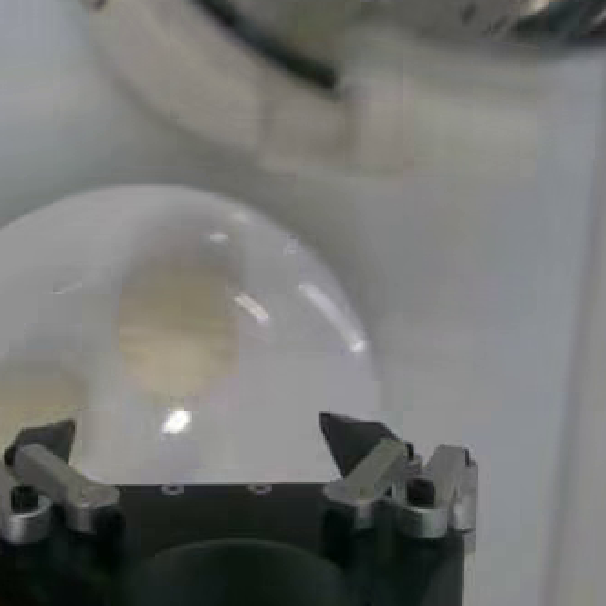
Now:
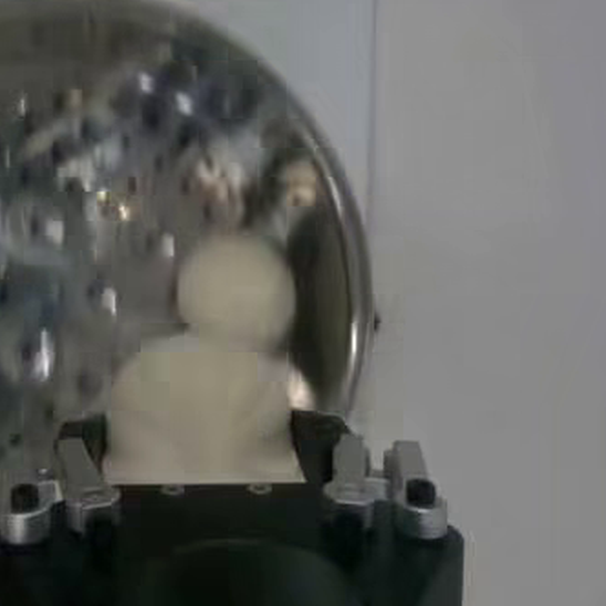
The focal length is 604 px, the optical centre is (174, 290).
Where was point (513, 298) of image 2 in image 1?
out of view
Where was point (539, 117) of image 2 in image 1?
out of view
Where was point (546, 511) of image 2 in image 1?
out of view
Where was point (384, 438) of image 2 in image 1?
out of view
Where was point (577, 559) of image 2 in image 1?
out of view
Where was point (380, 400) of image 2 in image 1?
out of view
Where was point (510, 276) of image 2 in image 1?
out of view
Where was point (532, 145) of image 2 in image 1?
out of view
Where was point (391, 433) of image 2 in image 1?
out of view
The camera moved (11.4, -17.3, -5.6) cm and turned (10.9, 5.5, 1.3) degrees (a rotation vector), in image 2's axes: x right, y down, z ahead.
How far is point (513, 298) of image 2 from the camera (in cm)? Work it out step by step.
In image 1: out of view, so can't triangulate
Estimated depth ~ 67.1 cm
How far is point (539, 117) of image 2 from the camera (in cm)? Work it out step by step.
In image 1: out of view, so can't triangulate
Estimated depth ~ 73.2 cm
